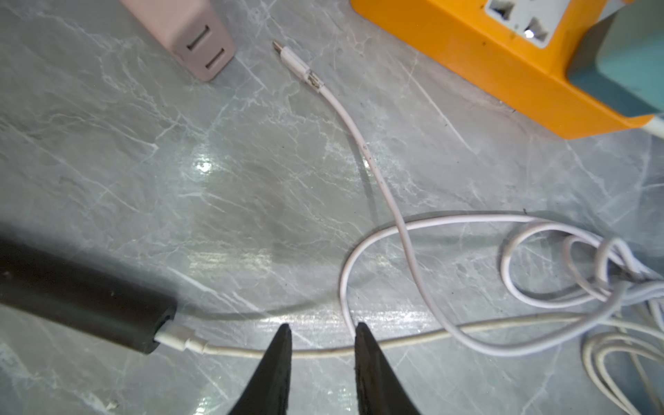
Seen from the camera, of point x=569, y=370 and the black toothbrush handle located at x=82, y=297 the further one is point x=569, y=370.
Point x=423, y=195 has a depth from the camera of 14 centimetres.
The distance from the camera to point x=403, y=63 comes out to 13 centimetres.
Looking through the camera, point x=333, y=161 is about 14 centimetres away.
Looking through the camera, point x=389, y=114 is about 14 centimetres away.
Point x=110, y=368 lies at roughly 14 centimetres from the camera.
The 3D distance between the black toothbrush handle located at x=82, y=297 and point x=403, y=63 comes to 21 centimetres.
